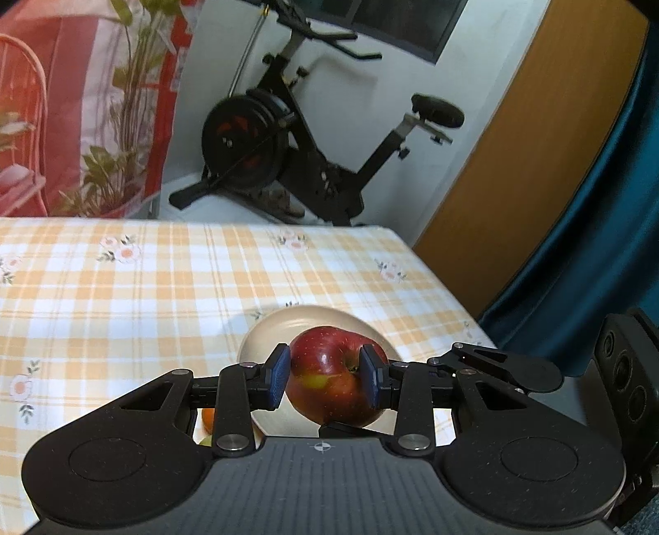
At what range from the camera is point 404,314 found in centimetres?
45.7

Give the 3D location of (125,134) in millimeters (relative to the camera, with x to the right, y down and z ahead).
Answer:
(-529, -390, 634)

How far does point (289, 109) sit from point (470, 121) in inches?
30.28

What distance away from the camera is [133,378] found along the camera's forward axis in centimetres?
24.0

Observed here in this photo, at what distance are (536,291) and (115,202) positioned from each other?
1.262m

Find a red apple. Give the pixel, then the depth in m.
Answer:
(330, 395), 0.140 m

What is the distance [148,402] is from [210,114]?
1.469 metres

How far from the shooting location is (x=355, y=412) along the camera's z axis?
14.1 cm

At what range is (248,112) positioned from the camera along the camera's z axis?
113.9 centimetres

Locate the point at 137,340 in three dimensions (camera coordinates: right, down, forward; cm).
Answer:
(-19.0, 6.2, 27.0)

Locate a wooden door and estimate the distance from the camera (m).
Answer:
(536, 144), 0.603 m

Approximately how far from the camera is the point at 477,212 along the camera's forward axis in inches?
30.08

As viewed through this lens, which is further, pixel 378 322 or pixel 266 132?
pixel 266 132

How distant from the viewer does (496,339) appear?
2.809ft

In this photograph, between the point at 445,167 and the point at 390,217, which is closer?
the point at 445,167

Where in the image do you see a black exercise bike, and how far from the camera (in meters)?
[288, 144], 1.227 meters

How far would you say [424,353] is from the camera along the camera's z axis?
40.9 cm

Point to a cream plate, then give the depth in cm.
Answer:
(288, 325), 34.3 cm

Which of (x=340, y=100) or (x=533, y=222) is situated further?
(x=340, y=100)

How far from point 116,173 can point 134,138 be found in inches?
4.39

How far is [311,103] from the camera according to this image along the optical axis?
4.297 ft

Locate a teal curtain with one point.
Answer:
(618, 247)
